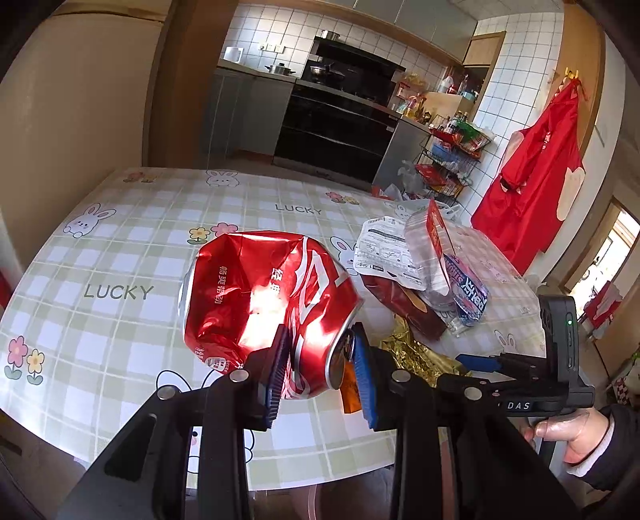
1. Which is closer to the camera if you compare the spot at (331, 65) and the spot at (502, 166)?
It's the spot at (502, 166).
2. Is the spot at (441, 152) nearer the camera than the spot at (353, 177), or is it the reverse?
The nearer one is the spot at (441, 152).
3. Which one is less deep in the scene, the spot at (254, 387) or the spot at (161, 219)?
The spot at (254, 387) sits closer.
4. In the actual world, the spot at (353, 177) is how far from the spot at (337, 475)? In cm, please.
Best guess: 220.3 cm.
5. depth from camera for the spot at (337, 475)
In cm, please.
It's roughly 14.7 cm from the lens.
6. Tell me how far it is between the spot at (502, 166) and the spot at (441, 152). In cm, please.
The distance is about 56.7 cm.
